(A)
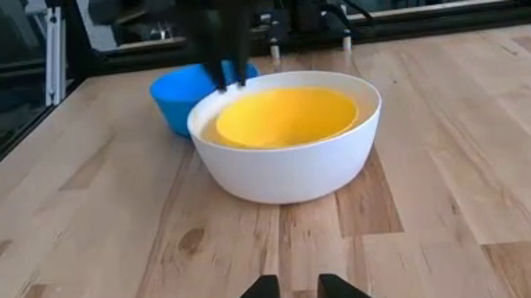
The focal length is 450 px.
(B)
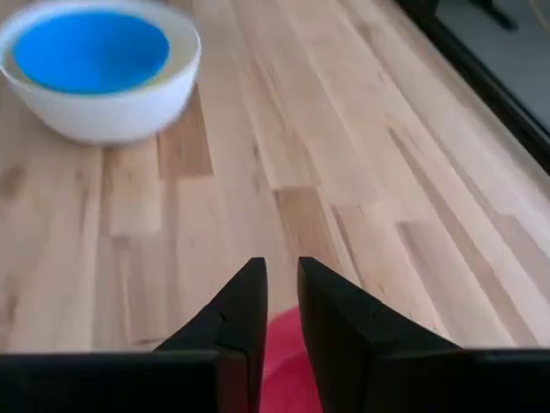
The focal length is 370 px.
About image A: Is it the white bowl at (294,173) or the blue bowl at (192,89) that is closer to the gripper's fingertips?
The white bowl
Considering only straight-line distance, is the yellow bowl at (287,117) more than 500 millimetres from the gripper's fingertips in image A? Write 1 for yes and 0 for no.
0
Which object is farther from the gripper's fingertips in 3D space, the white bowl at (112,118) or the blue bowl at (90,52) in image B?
The blue bowl
